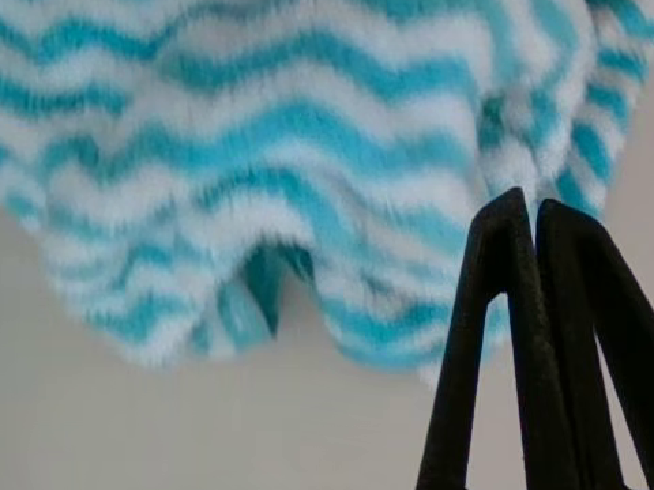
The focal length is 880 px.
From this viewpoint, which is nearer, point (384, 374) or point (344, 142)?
point (344, 142)

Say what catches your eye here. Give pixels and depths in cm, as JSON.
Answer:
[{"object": "towel", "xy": [217, 66], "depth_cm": 21.4}]

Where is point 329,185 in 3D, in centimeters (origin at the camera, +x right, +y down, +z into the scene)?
(0.1, -1.4, 21.4)

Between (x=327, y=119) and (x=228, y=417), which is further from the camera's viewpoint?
(x=228, y=417)

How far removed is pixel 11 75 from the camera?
0.24 metres

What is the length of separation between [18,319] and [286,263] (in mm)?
95

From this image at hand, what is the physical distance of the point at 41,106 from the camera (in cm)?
24.2

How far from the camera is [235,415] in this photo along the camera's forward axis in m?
0.33

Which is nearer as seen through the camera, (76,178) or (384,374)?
(76,178)

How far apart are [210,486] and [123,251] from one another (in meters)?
0.13

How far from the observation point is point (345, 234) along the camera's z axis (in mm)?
218

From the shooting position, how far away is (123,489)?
1.103 feet

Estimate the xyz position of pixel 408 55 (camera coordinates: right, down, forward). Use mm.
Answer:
(19, -44, 202)

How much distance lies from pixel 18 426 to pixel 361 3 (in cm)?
21.1

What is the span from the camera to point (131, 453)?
0.34 m

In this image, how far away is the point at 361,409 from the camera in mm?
332

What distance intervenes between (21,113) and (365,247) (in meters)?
0.10

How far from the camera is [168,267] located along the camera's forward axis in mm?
240
